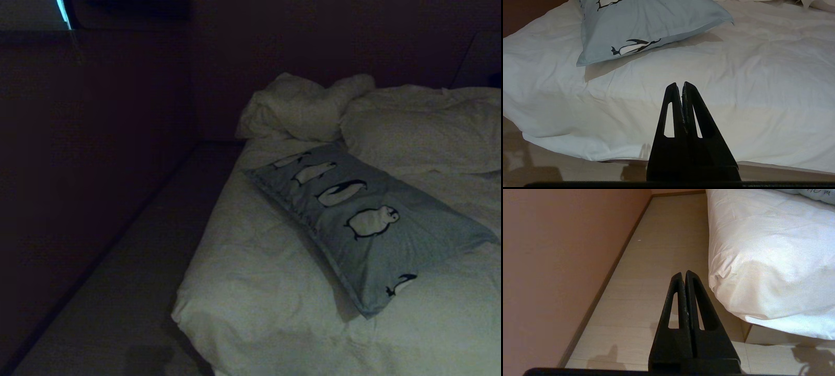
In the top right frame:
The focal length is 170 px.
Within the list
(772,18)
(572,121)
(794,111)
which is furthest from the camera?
(772,18)

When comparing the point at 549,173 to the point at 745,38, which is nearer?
the point at 745,38

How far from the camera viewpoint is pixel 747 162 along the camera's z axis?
0.442 m

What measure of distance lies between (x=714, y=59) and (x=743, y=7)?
463 mm

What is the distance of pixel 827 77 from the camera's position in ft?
1.296

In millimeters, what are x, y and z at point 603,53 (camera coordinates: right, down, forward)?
(-135, -85, 348)

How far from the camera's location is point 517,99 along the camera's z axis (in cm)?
43.1

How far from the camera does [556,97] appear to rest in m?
0.411

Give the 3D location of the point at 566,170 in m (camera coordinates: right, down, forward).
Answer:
(-0.458, 0.344, 0.743)

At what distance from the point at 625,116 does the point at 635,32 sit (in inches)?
7.96

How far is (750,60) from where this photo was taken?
16.43 inches

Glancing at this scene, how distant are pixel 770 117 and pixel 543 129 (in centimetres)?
61.3

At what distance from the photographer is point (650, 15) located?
1.223 ft

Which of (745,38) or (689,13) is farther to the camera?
(745,38)

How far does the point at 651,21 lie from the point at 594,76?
183 millimetres

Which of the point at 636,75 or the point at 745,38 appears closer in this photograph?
the point at 636,75

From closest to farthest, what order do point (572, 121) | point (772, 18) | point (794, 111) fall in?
point (794, 111)
point (572, 121)
point (772, 18)

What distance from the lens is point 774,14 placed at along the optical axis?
684 millimetres

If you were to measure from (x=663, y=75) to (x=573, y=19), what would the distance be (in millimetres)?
415

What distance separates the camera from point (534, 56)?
1.394 feet

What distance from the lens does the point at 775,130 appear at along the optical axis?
380mm

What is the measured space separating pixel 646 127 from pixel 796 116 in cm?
35.3

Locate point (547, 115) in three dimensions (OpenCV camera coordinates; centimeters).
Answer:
(-33.1, 5.8, 45.2)
